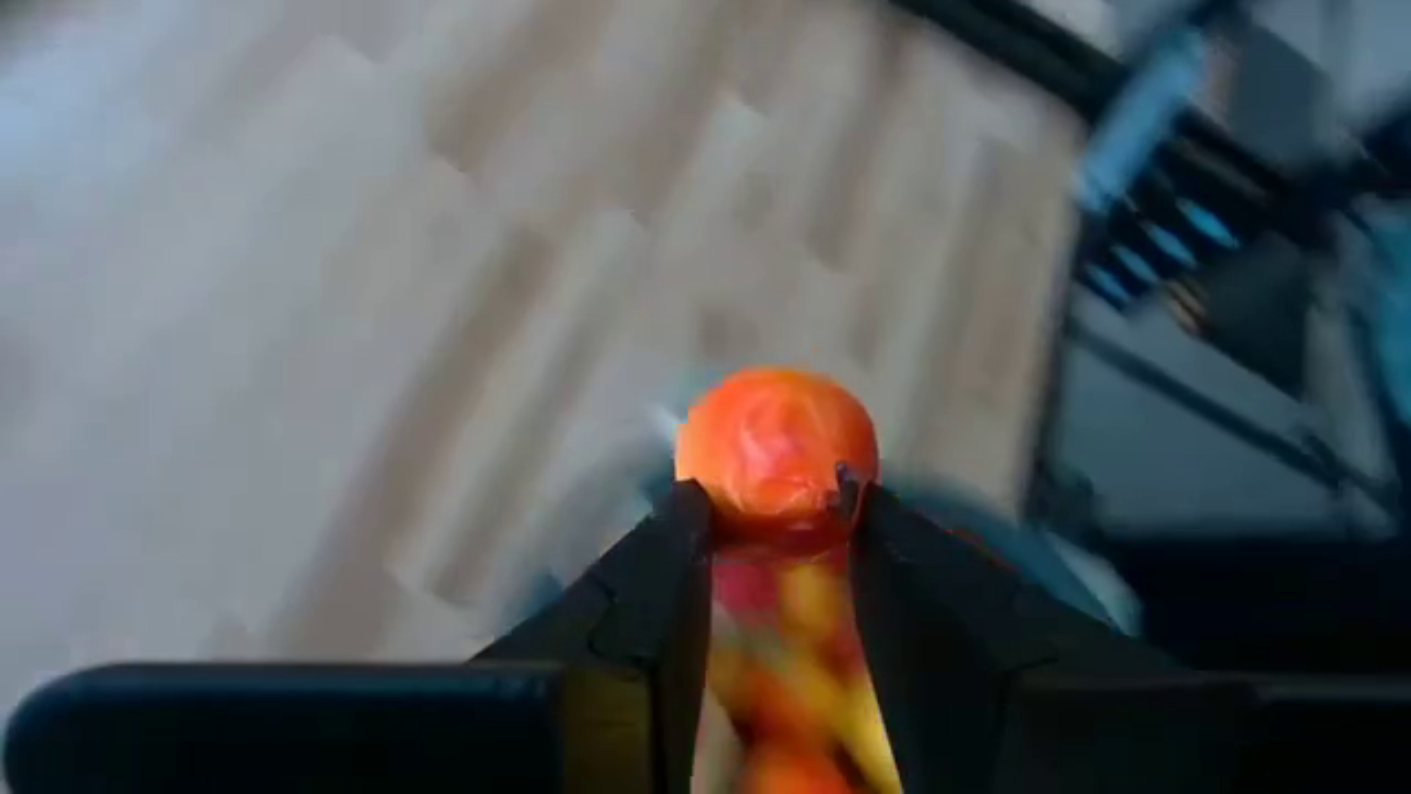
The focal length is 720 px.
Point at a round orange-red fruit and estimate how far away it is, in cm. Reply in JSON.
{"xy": [777, 433], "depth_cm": 9.8}
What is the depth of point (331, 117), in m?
0.458
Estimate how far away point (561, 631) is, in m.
0.064
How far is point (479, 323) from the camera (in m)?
0.444
